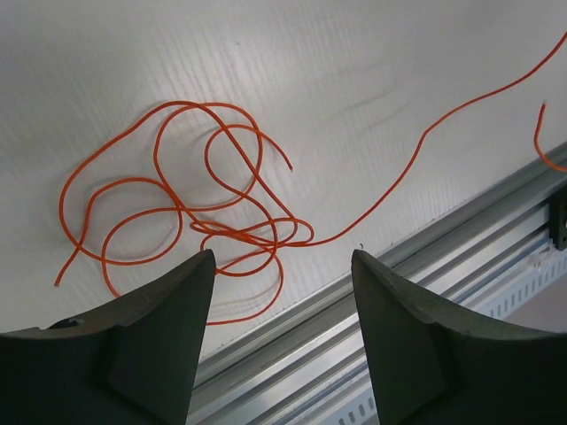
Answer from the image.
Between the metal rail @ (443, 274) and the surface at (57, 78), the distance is 12.4 inches.
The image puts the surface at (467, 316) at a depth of 3.1 inches.
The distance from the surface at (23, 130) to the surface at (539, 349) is 8.0 inches.
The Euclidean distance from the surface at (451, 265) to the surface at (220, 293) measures 8.3 inches.
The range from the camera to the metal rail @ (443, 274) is 12.2 inches.
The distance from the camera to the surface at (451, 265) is 12.2 inches.
